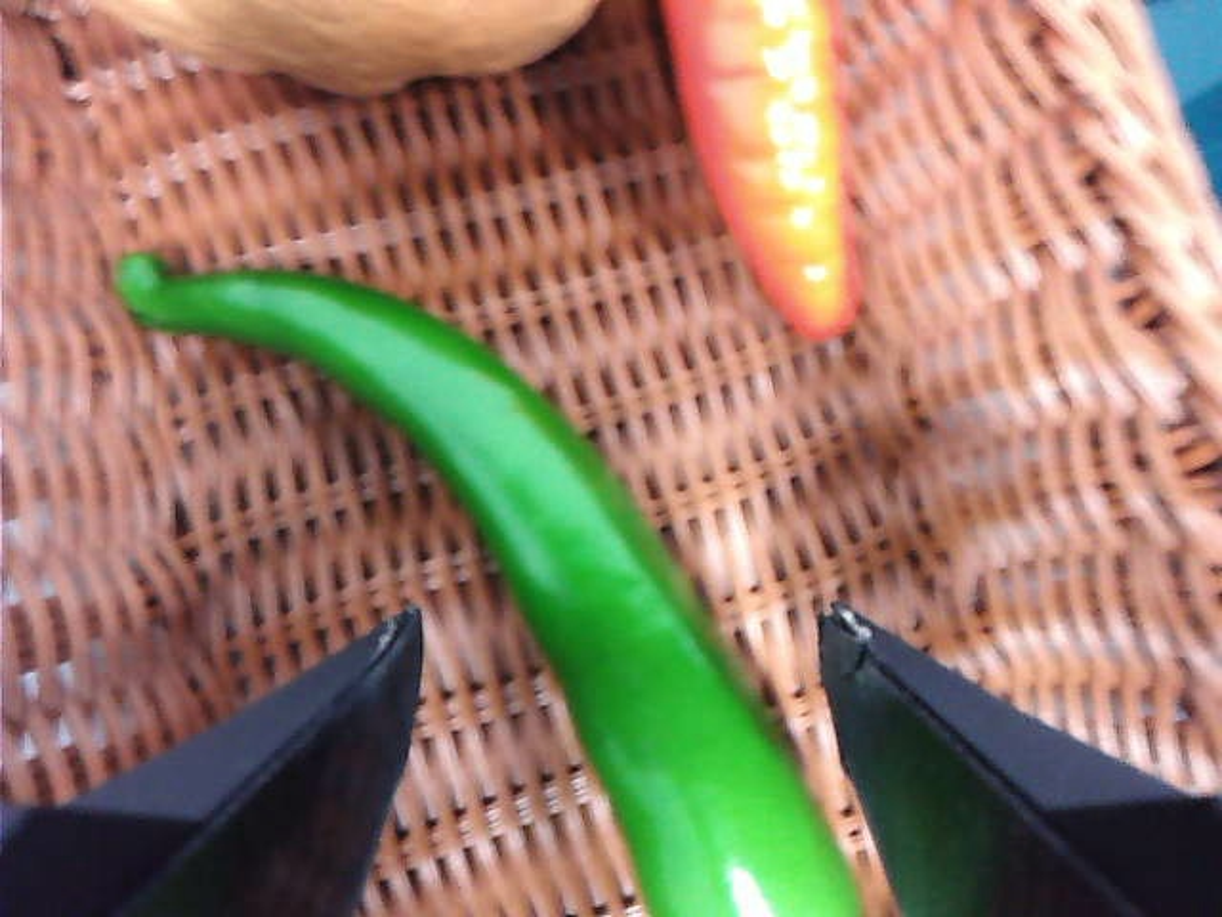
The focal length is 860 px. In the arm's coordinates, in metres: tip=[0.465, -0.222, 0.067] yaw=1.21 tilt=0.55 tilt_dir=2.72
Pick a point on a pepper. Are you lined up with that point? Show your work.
Pepper: at (556, 564)
Spot straight below the gripper: (629, 665)
Error right in the picture ≈ -0.011 m
Error up in the picture ≈ 0.015 m
Picture right, in the arm's axes = (cos(yaw), sin(yaw)) = (cos(1.21), sin(1.21)) = (0.353, 0.936)
Picture up, in the arm's axes = (-sin(yaw), cos(yaw)) = (-0.936, 0.353)
Move = error right × picture right + error up × picture up = -0.011 × (0.353, 0.936) + 0.015 × (-0.936, 0.353) = (-0.018, -0.005) m
Goal = tip + move = (0.465, -0.222) + (-0.018, -0.005) = (0.447, -0.227) m
Length of the move = √((-0.018)² + (-0.005)²) = 0.019 m
Lined up (within 0.02 m)? 0.019 < 0.02, so yes
